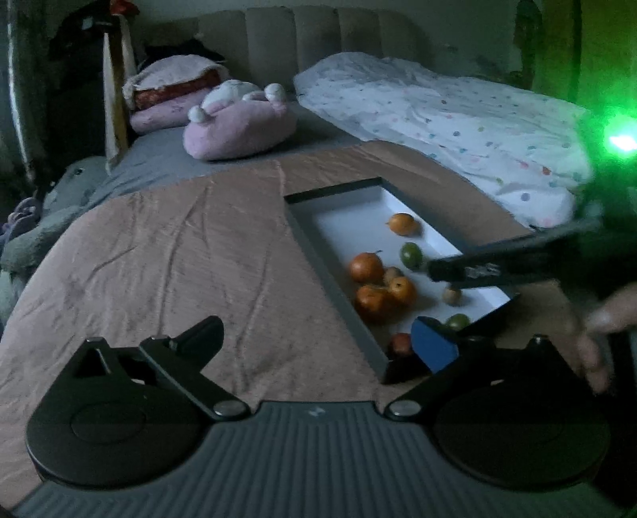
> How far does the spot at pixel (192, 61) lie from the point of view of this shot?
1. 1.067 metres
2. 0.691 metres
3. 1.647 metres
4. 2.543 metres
1
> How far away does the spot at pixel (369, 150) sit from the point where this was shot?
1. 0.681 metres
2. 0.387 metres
1
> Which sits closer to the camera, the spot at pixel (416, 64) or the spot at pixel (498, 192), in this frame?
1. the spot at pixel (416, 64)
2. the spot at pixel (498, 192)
2
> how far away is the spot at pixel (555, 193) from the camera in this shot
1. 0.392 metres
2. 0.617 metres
1
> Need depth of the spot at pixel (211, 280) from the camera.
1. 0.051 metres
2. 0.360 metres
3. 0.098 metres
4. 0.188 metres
2
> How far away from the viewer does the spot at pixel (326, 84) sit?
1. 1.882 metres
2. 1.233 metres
2
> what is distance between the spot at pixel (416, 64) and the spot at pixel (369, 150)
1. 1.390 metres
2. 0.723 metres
1
